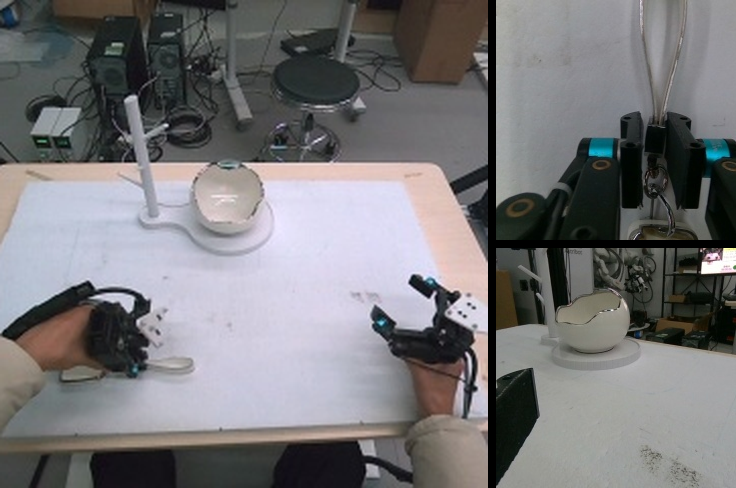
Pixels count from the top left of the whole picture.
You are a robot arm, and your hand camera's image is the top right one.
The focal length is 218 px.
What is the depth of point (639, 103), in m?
0.115
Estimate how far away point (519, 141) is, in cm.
12.0
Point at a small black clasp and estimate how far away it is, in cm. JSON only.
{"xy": [654, 140], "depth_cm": 9.2}
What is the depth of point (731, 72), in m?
0.112
